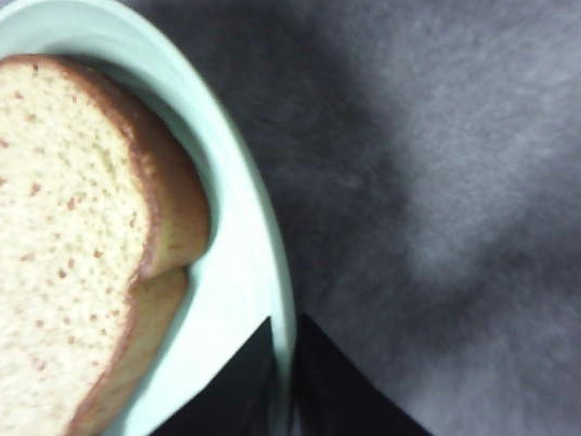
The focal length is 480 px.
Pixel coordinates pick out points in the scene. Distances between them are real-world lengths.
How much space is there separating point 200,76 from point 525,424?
0.113 meters

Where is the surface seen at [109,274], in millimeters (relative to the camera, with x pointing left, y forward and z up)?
(53, 140, -16)

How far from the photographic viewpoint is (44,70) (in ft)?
0.489

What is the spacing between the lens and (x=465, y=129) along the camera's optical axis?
0.408ft

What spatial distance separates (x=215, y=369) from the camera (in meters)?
0.147

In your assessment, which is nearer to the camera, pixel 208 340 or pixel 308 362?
pixel 308 362

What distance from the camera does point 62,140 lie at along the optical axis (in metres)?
0.147

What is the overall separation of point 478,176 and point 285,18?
0.248 ft

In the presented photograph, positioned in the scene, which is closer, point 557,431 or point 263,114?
point 557,431

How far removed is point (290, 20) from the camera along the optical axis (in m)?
0.149

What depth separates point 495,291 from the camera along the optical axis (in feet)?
0.396

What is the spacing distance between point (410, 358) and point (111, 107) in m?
0.109

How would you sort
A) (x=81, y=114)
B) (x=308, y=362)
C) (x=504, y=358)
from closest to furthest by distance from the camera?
(x=308, y=362)
(x=504, y=358)
(x=81, y=114)

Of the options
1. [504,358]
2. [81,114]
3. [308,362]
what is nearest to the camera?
[308,362]

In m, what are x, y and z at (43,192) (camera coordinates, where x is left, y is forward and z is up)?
(0.078, 0.152, 0.008)

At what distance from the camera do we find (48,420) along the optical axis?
6.06 inches

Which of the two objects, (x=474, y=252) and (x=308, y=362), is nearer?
(x=308, y=362)

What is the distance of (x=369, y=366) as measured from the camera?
0.135 metres

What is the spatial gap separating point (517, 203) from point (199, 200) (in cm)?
8.6

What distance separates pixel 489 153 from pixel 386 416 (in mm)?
74

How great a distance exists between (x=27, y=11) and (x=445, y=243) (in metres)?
0.142

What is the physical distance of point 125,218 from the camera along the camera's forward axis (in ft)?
0.448

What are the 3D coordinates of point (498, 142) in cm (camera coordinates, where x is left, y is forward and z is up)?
(-5.2, 12.1, 1.9)
